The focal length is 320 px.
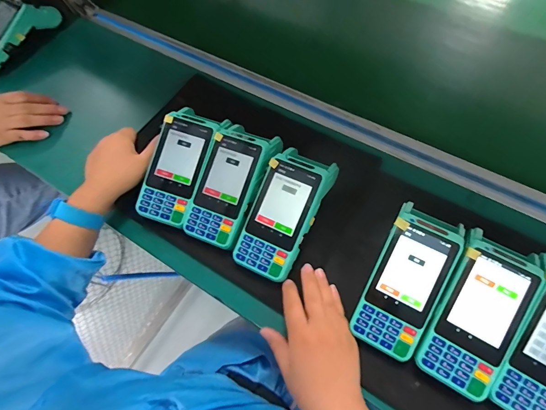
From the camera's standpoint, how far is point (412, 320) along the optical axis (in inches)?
13.14

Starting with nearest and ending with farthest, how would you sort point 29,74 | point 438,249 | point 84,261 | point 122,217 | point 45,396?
point 45,396 → point 438,249 → point 84,261 → point 122,217 → point 29,74

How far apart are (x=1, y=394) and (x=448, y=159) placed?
1.775 ft

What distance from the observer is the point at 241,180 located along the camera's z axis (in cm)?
42.9

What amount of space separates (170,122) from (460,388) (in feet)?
1.538

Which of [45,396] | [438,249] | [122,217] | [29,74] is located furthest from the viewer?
[29,74]

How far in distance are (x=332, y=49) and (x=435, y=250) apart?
864 millimetres

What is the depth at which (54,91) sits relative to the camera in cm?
66.3

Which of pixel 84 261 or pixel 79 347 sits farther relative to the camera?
pixel 84 261

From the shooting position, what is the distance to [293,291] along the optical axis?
38.0 cm

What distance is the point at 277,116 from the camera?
0.520 metres

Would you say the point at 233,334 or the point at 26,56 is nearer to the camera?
the point at 233,334

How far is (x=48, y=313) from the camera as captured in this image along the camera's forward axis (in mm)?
381

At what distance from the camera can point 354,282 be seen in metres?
0.389

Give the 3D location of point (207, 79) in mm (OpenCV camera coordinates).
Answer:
(-107, -210, 560)

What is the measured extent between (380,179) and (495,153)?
2.305ft

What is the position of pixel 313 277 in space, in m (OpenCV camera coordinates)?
(0.050, 0.088, 0.388)

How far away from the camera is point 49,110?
1.947 ft

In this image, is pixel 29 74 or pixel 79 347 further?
pixel 29 74

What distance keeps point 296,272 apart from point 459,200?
0.238m

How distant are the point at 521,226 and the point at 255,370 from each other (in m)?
0.403

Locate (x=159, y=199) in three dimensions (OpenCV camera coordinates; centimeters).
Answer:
(-14.9, -0.7, 45.6)

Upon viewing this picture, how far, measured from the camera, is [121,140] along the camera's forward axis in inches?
18.61
